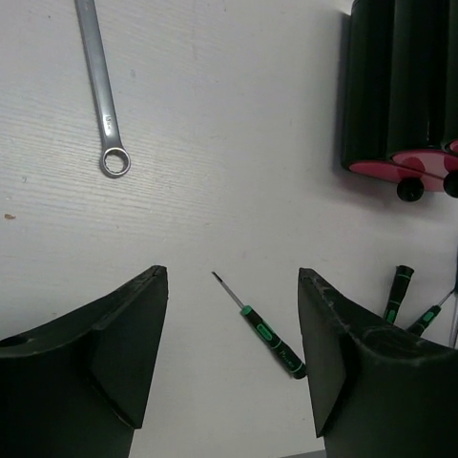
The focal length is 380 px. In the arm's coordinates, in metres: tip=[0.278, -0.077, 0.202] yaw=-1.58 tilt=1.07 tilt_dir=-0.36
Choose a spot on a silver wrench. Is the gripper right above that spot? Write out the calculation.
Silver wrench: pixel (113, 147)
Spot straight below the gripper: (120, 268)
Error right in the picture: about -0.011 m
Error up in the picture: about 0.098 m
Picture right, in the arm's axes = (cos(yaw), sin(yaw)) = (cos(-1.58), sin(-1.58)) = (-0.009, -1.000)
Picture up, in the arm's axes = (-sin(yaw), cos(yaw)) = (1.000, -0.009)
Move = error right * picture right + error up * picture up = -0.011 * (-0.009, -1.000) + 0.098 * (1.000, -0.009) = (0.098, 0.010) m
New position = tip + move = (0.278, -0.077) + (0.098, 0.010) = (0.376, -0.067) m
Distance to move = sqrt(0.098^2 + 0.010^2) = 0.099 m
Lined up (within 0.02 m)? 0.099 >= 0.02, so no
